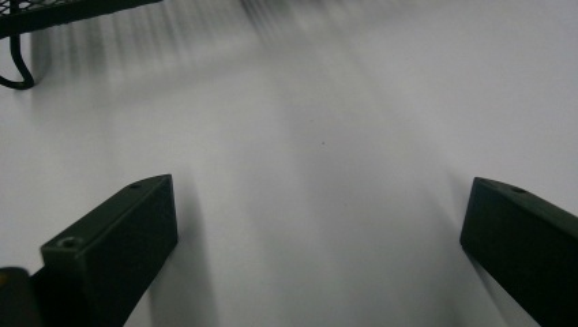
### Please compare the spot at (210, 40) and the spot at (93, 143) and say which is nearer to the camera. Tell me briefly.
That's the spot at (93, 143).

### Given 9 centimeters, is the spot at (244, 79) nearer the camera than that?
no

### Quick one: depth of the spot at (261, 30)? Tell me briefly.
Somewhere near 14.4 centimeters.

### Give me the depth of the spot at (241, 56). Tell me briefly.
Its depth is about 13.6 centimeters.

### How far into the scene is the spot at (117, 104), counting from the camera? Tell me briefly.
It's roughly 12.5 centimeters from the lens.

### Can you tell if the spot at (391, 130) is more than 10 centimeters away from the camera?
yes

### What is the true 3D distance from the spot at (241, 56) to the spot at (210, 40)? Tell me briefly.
I get 1.9 centimeters.

